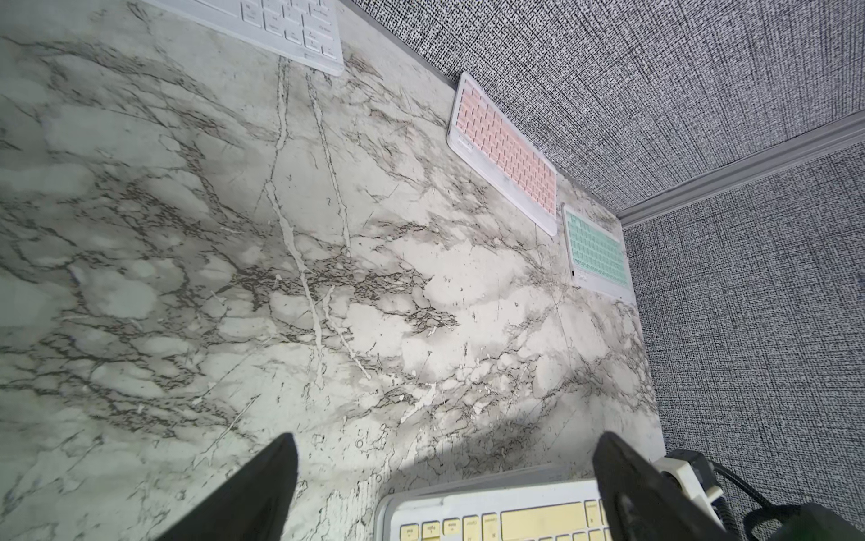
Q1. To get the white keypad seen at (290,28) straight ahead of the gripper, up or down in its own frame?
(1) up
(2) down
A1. 1

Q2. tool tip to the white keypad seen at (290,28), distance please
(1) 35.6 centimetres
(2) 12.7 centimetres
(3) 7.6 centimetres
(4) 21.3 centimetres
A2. 1

